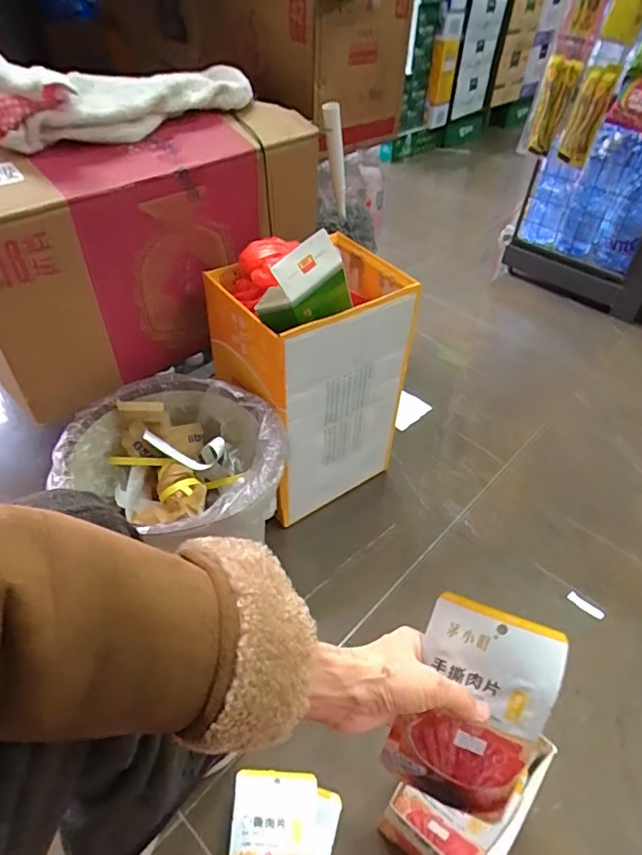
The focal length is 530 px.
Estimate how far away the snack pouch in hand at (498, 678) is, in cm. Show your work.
Edges: (507, 613), (440, 803)
Real size: about 15.0 cm
Size in pixels = sqrt((507 - 440)^2 + (803 - 613)^2) = 201 px
Distance from the camera = focal length * real size / size in pixels = 530 * 15.0 / 201 = 39.6 cm
